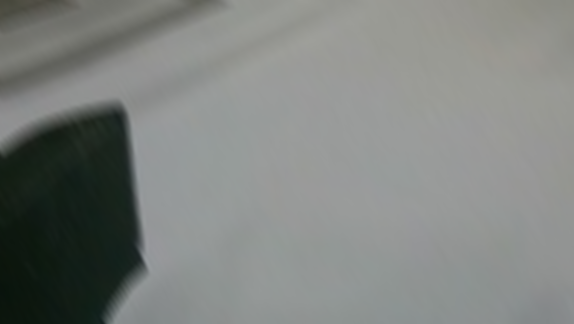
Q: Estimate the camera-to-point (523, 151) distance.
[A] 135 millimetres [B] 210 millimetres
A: [B]
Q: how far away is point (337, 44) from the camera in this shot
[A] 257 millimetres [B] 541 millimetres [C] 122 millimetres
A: [A]
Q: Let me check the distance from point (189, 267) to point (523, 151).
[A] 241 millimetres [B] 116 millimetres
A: [B]
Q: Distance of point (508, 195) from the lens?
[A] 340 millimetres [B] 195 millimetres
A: [B]
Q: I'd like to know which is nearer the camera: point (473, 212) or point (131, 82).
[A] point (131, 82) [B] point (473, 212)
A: [B]
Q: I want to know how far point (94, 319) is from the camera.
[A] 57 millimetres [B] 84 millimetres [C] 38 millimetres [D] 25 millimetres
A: [B]
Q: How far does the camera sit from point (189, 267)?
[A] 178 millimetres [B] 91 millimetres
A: [A]
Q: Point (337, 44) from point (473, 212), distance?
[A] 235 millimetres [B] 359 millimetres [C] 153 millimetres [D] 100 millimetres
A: [D]
